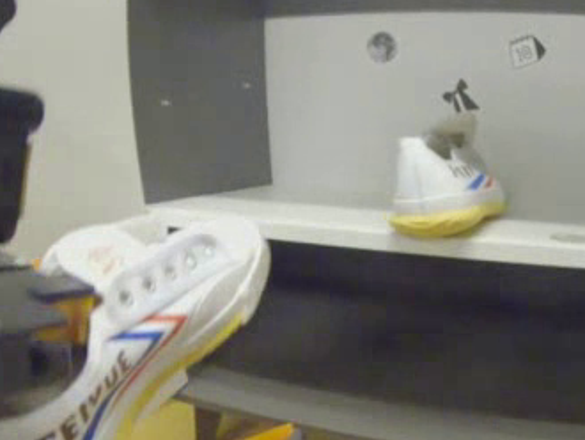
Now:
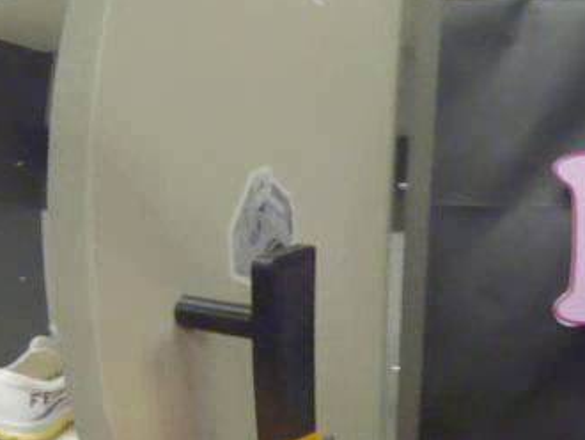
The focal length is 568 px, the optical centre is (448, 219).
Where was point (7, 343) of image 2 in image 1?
[228, 149]
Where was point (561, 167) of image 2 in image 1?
out of view
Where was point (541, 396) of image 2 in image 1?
out of view
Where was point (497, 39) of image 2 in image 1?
out of view
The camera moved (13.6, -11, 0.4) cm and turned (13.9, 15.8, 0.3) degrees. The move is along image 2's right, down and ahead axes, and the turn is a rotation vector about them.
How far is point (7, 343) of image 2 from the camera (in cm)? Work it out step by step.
Same point in image 1: (228, 149)
Lens distortion: too large to triangulate
Estimated depth ≈ 53.2 cm
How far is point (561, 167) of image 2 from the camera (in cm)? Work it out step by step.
Same point in image 1: out of view, so can't triangulate
Estimated depth ≈ 91.4 cm
